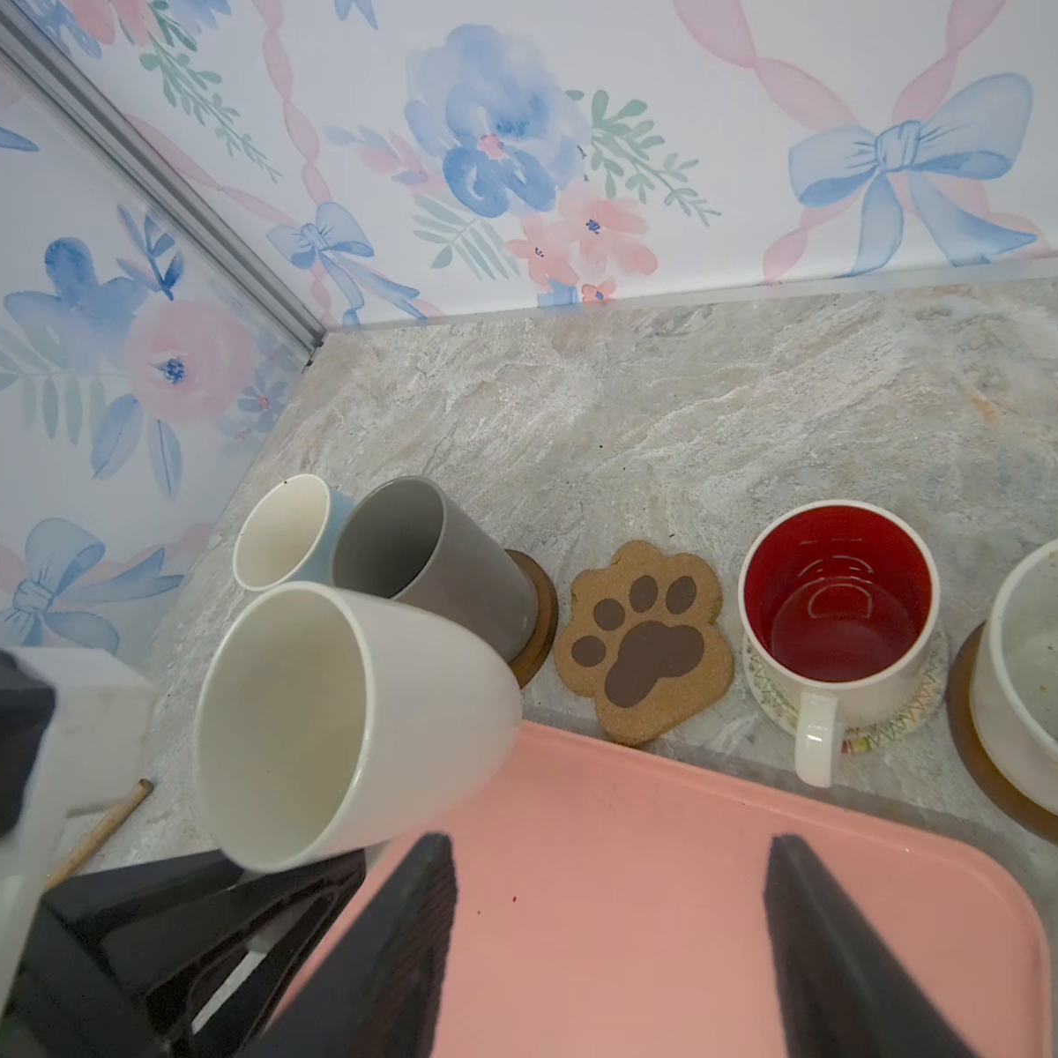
What's the paw-shaped coaster's width? (Unit: centimeters) No need to be exact.
Answer: 11
How much distance lies between the red-inside cup @ (838, 589) and the paw-shaped coaster @ (644, 655), point to point? (Unit: centimeters) No need to be exact.
Answer: 12
Between the light blue cup @ (286, 541) and the pink tray, which is further from where the shot was taken?
Answer: light blue cup
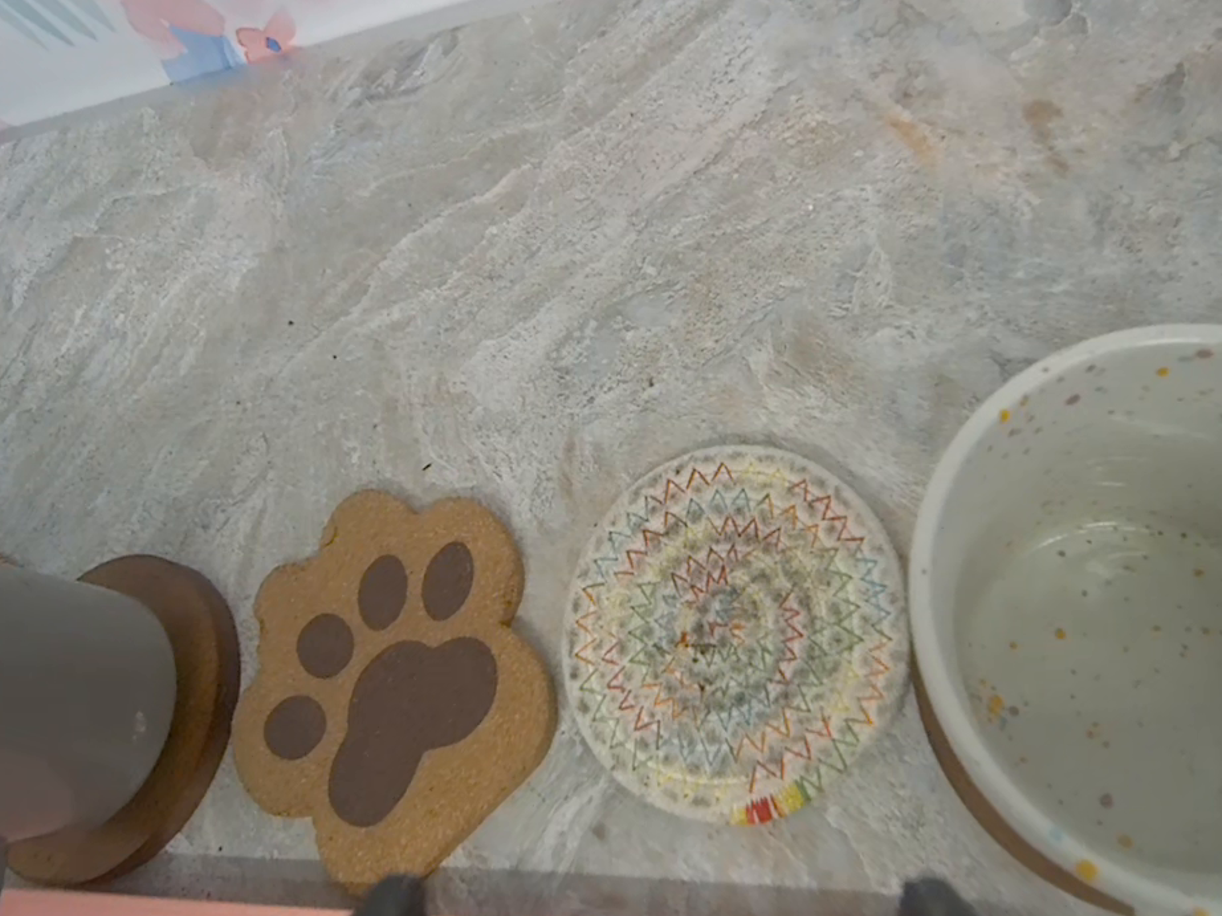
What's the paw-print coaster @ (395, 720)'s width? (Unit: centimeters) No need to be exact.
Answer: 11
How much distance lies between the brown round coaster @ (77, 858) and the woven round coaster @ (740, 642), point to point? (Unit: centimeters) No need to be exact.
Answer: 24
Between the brown round coaster @ (77, 858) and the woven round coaster @ (740, 642), which is further from where the shot was taken?
Answer: brown round coaster
